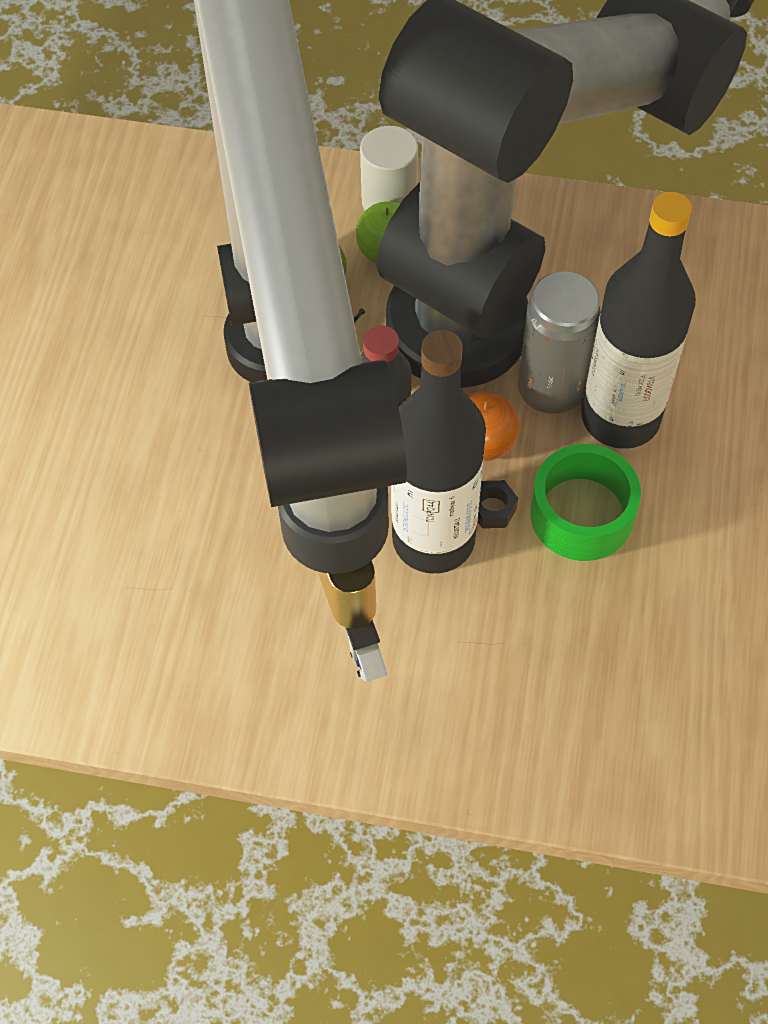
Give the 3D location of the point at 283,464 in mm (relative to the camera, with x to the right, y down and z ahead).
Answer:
(-57, -27, 843)

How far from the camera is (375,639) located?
1.005m

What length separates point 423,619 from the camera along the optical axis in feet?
4.336

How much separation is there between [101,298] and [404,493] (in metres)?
0.439

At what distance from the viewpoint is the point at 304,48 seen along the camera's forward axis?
8.150 feet

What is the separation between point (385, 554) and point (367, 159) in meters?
0.401

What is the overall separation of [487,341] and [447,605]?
26.5cm

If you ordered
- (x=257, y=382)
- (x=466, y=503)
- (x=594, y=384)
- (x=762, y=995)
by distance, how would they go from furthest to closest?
(x=762, y=995) > (x=594, y=384) > (x=466, y=503) > (x=257, y=382)

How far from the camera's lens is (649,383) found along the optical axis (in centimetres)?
130.6

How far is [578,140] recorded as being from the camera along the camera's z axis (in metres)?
2.384

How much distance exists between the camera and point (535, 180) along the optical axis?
61.33 inches

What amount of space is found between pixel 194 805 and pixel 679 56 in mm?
1065

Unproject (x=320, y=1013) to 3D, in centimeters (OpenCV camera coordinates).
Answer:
(-7.4, 58.7, 175.2)

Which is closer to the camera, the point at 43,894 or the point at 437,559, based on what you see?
the point at 437,559

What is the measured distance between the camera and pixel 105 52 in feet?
8.149

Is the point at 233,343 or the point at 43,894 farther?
the point at 43,894

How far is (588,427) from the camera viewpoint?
140.7 cm
